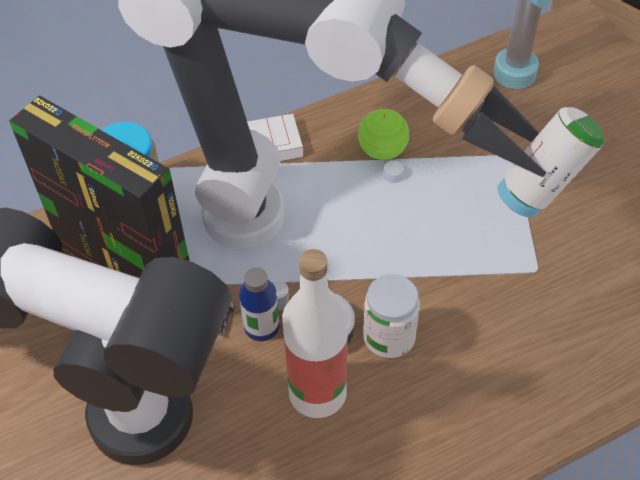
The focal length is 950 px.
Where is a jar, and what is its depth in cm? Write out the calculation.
Location: (391, 316)
Edge pixels: (364, 313), (417, 318)
Size in pixels = √((417 - 364)² + (318 - 313)²) = 53 px
Actual size ≈ 6.8 cm
Depth = focal length · actual size / size in pixels = 950 · 6.8 / 53 = 121.9 cm
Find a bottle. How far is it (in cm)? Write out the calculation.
Location: (259, 305)
Edge pixels: (241, 306), (276, 301)
Size in pixels = √((276 - 241)² + (306 - 301)²) = 35 px
Actual size ≈ 4.5 cm
Depth = focal length · actual size / size in pixels = 950 · 4.5 / 35 = 122.1 cm
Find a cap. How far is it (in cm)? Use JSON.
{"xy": [393, 171], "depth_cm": 145.1}
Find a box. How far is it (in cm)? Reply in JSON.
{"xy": [99, 191], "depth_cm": 114.5}
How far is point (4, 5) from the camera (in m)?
2.85
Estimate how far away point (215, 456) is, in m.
1.21
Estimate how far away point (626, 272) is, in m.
1.36
